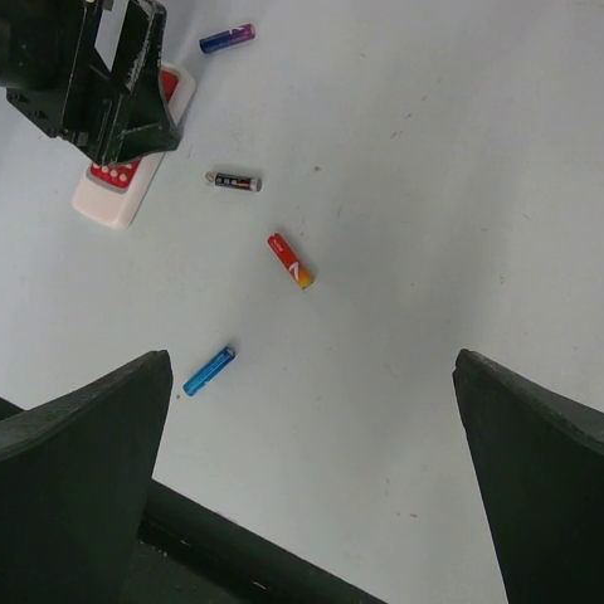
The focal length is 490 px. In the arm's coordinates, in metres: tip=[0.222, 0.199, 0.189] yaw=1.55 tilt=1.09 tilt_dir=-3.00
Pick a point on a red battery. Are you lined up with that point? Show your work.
Red battery: at (297, 269)
Where the gripper would land if it went straight down: (398, 377)
Error right in the picture: about -0.063 m
Error up in the picture: about 0.072 m
Picture right, in the arm's axes = (cos(yaw), sin(yaw)) = (cos(1.55), sin(1.55)) = (0.021, 1.000)
Picture up, in the arm's axes = (-sin(yaw), cos(yaw)) = (-1.000, 0.021)
Move = error right * picture right + error up * picture up = -0.063 * (0.021, 1.000) + 0.072 * (-1.000, 0.021) = (-0.073, -0.061) m
New position = tip + move = (0.222, 0.199) + (-0.073, -0.061) = (0.149, 0.138) m
Length of the move = sqrt((-0.073)^2 + (-0.061)^2) = 0.095 m
Lined up (within 0.02 m)? 0.095 >= 0.02, so no
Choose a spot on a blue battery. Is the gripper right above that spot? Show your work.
Blue battery: at (224, 357)
Where the gripper would land if it went straight down: (398, 377)
Error right in the picture: about -0.117 m
Error up in the picture: about 0.016 m
Picture right, in the arm's axes = (cos(yaw), sin(yaw)) = (cos(1.55), sin(1.55)) = (0.021, 1.000)
Picture up, in the arm's axes = (-sin(yaw), cos(yaw)) = (-1.000, 0.021)
Move = error right * picture right + error up * picture up = -0.117 * (0.021, 1.000) + 0.016 * (-1.000, 0.021) = (-0.018, -0.117) m
New position = tip + move = (0.222, 0.199) + (-0.018, -0.117) = (0.204, 0.082) m
Length of the move = sqrt((-0.018)^2 + (-0.117)^2) = 0.118 m
Lined up (within 0.02 m)? 0.118 >= 0.02, so no
